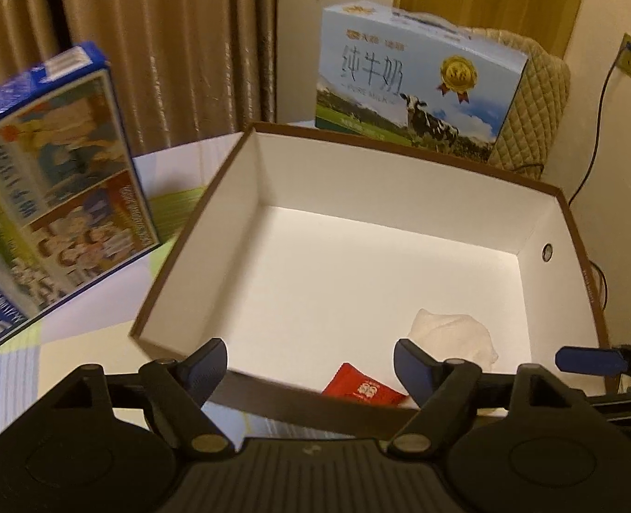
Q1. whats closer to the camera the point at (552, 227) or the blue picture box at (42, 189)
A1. The blue picture box at (42, 189)

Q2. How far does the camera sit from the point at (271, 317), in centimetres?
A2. 33.1 cm

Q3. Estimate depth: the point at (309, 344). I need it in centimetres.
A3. 31.7 cm

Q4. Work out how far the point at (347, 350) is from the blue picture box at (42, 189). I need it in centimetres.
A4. 31.4 cm

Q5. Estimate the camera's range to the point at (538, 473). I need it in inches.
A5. 1.7 in

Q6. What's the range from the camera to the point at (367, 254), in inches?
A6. 15.2 in

